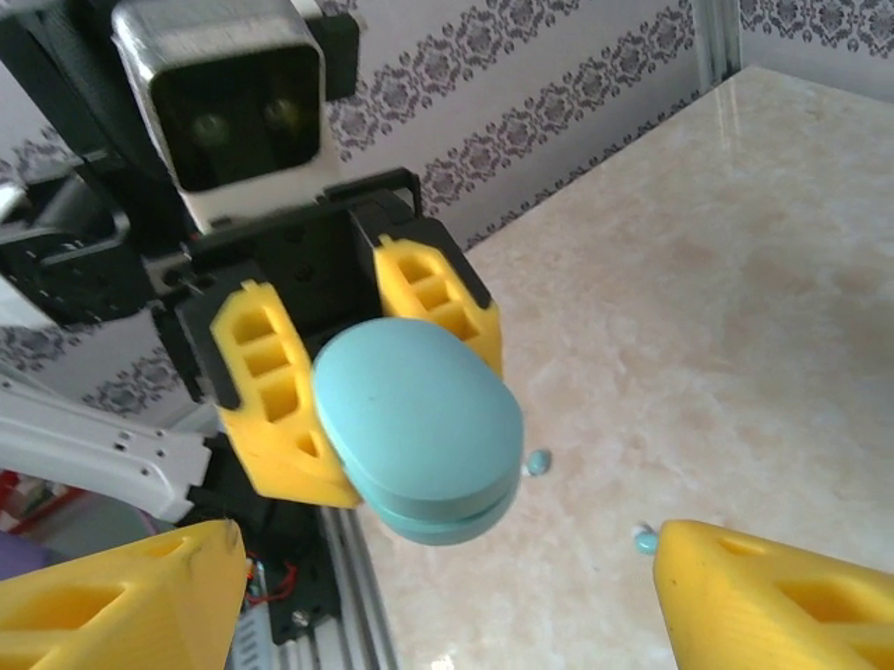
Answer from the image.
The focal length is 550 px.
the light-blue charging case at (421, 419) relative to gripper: 0.2 inches to the left, 0.2 inches up and 1.3 inches forward
